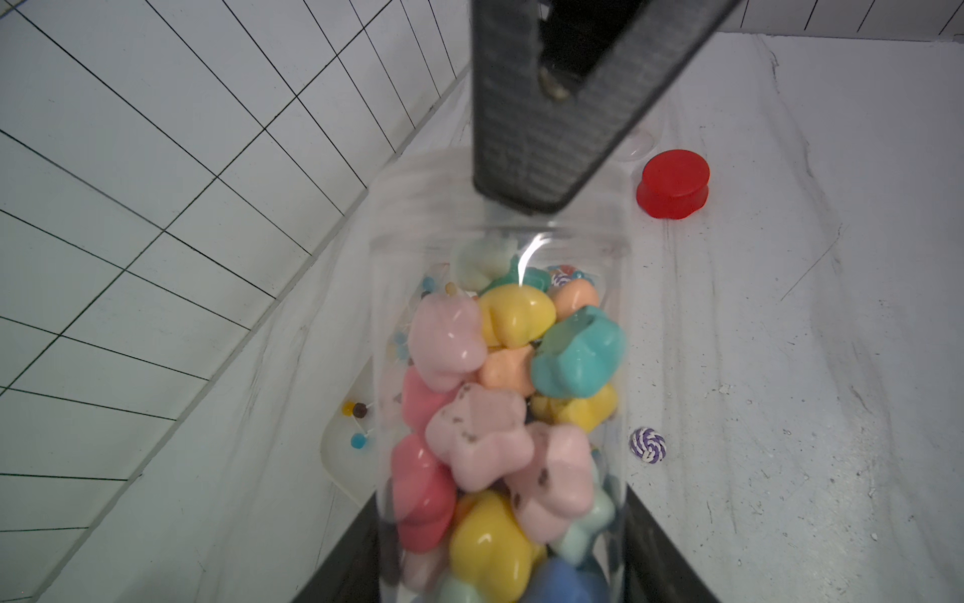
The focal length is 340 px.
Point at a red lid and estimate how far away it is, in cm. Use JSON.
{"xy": [671, 193], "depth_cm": 34.3}
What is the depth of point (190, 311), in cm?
41.5
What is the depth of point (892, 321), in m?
0.27
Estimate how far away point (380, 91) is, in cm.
51.5
